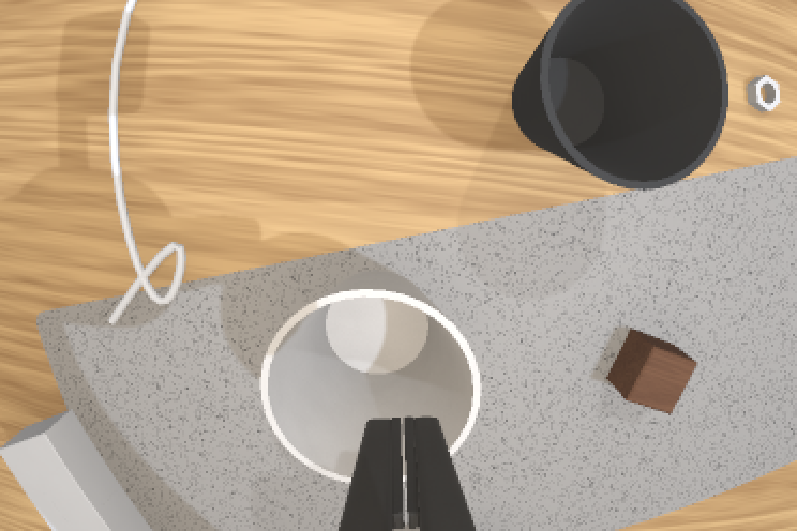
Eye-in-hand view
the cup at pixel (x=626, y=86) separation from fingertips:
197 mm
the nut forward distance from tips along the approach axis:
151 mm
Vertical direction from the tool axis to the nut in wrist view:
Up
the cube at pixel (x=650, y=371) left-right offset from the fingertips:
136 mm right
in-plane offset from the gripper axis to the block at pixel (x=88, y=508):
199 mm left; 148 mm down
